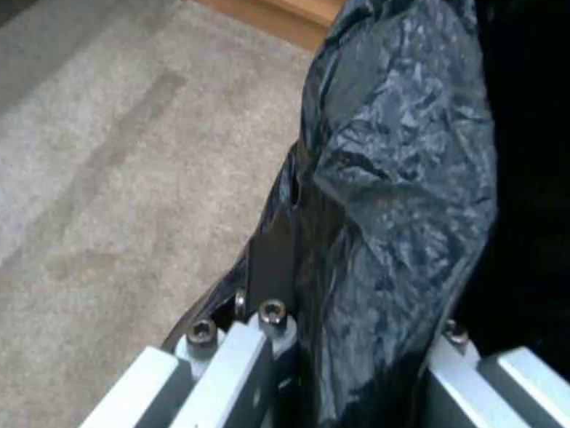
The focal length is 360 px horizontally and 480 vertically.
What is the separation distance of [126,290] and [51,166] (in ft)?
0.670

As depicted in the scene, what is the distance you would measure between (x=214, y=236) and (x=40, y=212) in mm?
235

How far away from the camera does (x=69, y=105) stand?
0.567 metres

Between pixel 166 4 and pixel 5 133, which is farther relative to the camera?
pixel 166 4

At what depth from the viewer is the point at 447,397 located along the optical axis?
7.4 cm

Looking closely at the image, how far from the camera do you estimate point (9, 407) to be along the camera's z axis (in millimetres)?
342

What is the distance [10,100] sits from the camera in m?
0.554

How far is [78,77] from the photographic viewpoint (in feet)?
1.984

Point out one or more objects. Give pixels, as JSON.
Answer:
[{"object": "black bag", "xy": [392, 207]}]

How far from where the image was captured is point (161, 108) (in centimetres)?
59.8

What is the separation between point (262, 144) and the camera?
59.5cm

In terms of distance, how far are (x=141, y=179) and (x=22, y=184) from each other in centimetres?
15.9

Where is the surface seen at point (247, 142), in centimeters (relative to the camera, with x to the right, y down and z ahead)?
(-6.3, -8.9, 59.1)

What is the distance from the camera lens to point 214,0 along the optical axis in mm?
774

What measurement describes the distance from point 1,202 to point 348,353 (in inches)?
21.64

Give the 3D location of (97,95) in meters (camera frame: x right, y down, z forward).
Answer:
(-0.319, -0.150, 0.589)

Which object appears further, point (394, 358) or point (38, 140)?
point (38, 140)

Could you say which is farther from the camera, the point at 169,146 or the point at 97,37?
the point at 97,37
